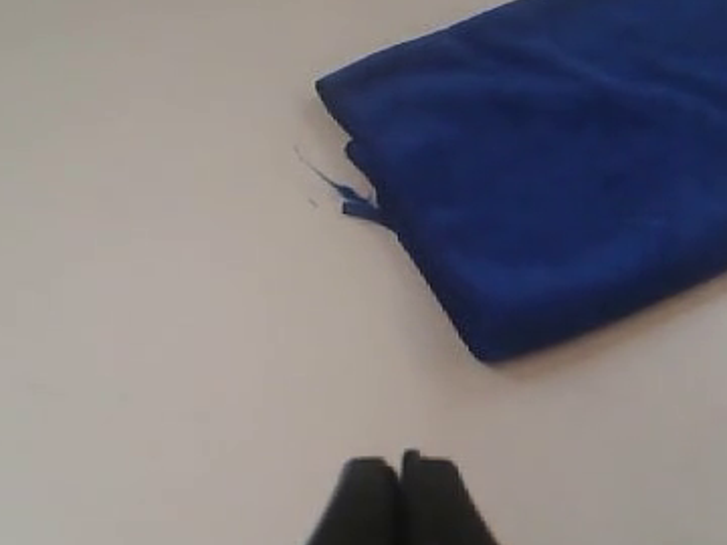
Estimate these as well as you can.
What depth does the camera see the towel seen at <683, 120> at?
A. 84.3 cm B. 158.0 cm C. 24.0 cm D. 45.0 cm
D
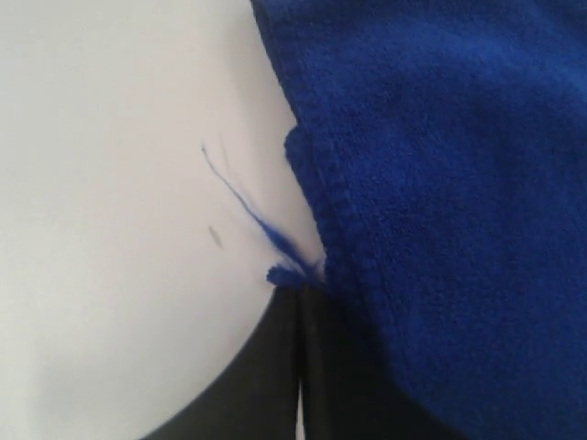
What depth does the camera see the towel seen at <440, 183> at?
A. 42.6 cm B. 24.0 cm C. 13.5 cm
C
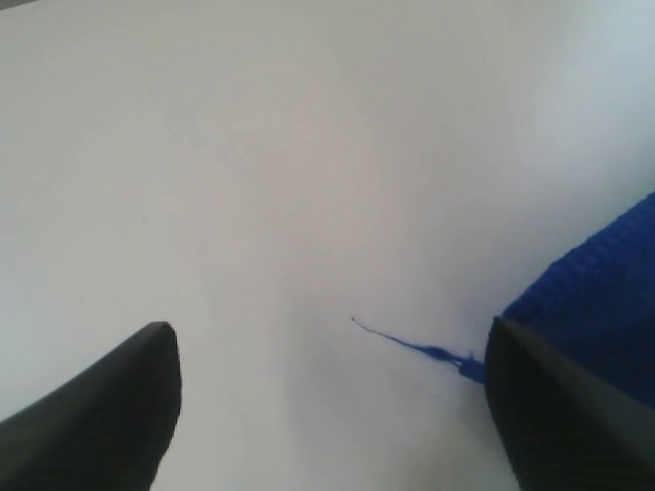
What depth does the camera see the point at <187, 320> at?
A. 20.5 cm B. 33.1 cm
A
